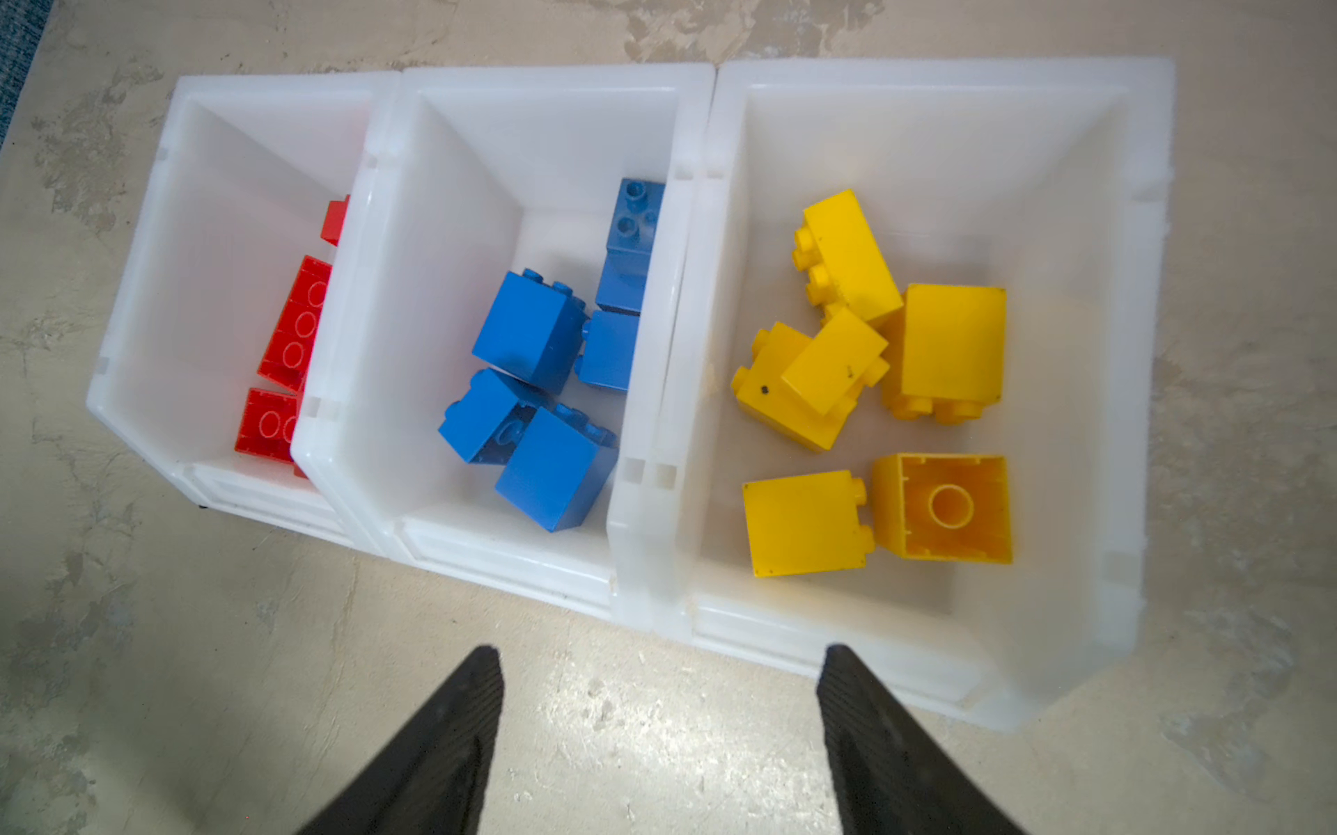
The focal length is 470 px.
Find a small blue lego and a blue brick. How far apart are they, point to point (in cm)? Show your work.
Small blue lego: pixel (489, 415), depth ≈ 18.3 cm
Blue brick: pixel (526, 343), depth ≈ 20.0 cm
Offset in the image plane ≈ 3.0 cm
Depth offset = 20.0 - 18.3 = 1.7 cm
Total distance = sqrt(offset in the image plane^2 + depth offset^2) = sqrt(3.0^2 + 1.7^2) = 3.4 cm
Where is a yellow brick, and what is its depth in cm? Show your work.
Position in the image: (805, 531)
Edge pixels: (748, 531), (858, 518)
Size in pixels = sqrt((858 - 748)^2 + (531 - 518)^2) = 111 px
True size ≈ 3.8 cm
Distance from the camera = focal length * true size / size in pixels = 470 * 3.8 / 111 = 16.1 cm
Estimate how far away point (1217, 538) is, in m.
0.17
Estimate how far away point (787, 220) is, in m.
0.21
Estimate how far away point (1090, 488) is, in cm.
11.6
